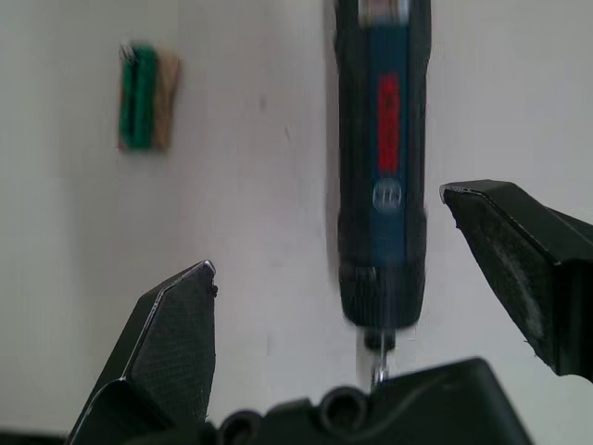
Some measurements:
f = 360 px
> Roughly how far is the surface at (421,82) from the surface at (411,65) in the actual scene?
0.008 m.
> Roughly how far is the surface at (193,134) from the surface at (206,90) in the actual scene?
0.022 m.
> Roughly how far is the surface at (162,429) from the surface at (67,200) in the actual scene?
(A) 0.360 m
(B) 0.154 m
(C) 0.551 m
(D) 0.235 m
B
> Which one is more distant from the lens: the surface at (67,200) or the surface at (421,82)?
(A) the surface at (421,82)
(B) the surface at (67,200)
B
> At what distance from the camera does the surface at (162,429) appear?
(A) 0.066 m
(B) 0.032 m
A
